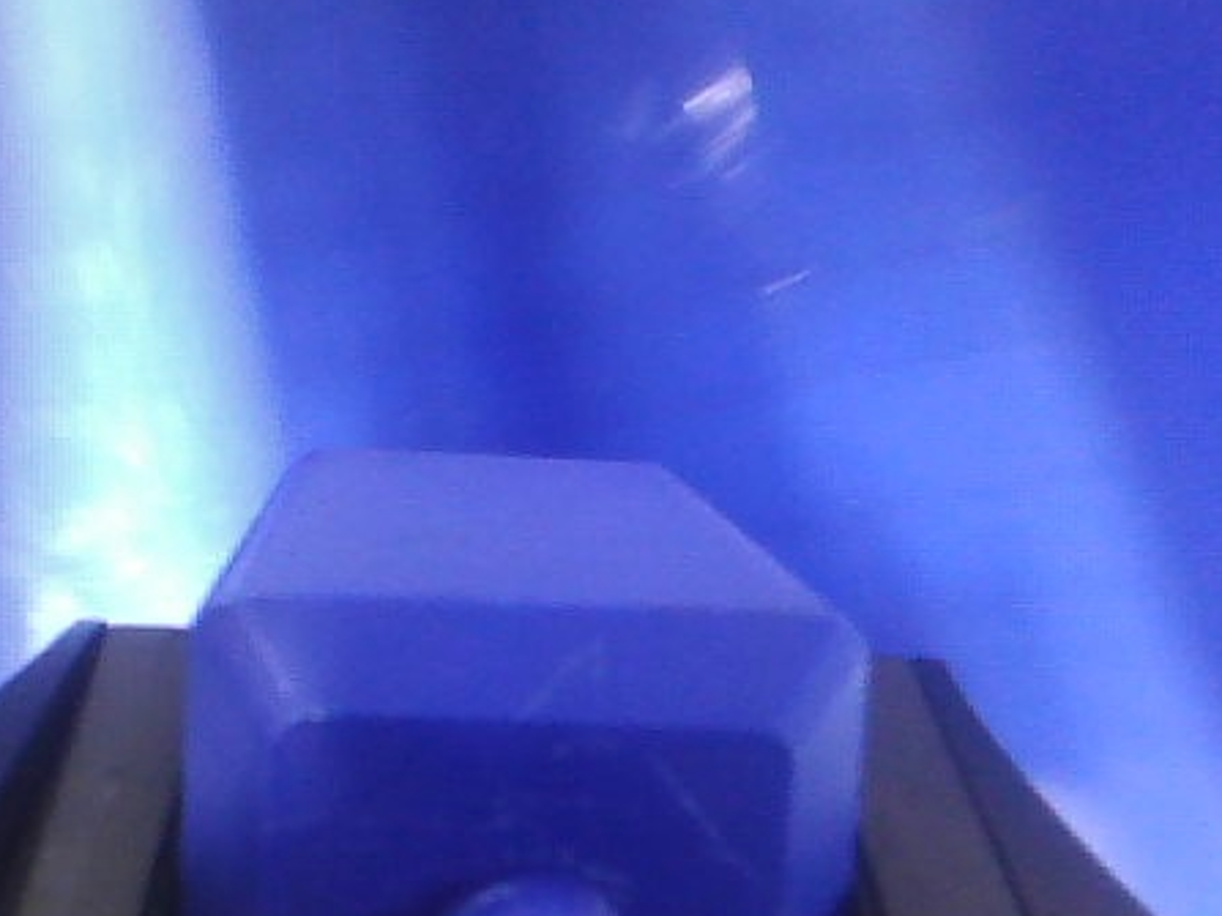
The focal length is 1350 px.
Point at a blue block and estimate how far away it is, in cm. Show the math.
Position in the image: (523, 728)
Edge pixels: (187, 804), (854, 827)
Size in the image = sqrt((854 - 187)^2 + (827 - 804)^2) = 667 px
Actual size ≈ 4.1 cm
Depth = focal length * actual size / size in the image = 1350 * 4.1 / 667 = 8.3 cm
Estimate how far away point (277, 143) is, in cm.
30.9
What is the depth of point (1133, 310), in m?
0.287
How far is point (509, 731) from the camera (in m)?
0.078
